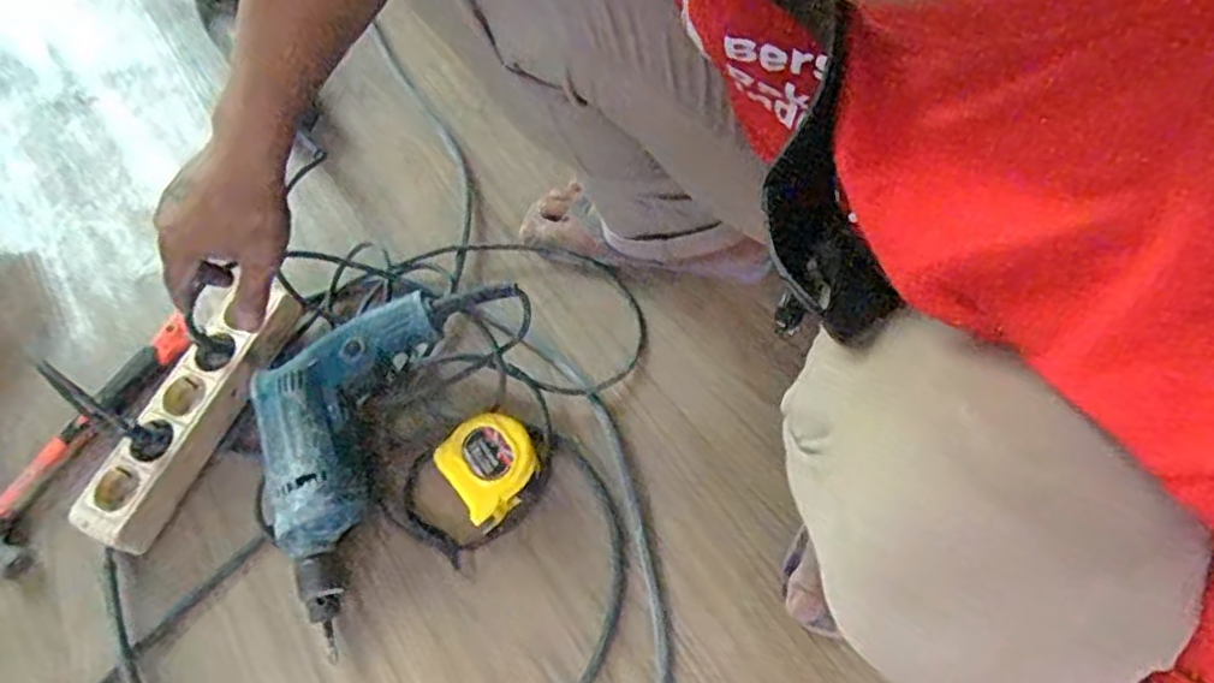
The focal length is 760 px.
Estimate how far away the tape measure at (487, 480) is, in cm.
64.9
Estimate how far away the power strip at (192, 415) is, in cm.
64.2
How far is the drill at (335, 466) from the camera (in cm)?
63.8
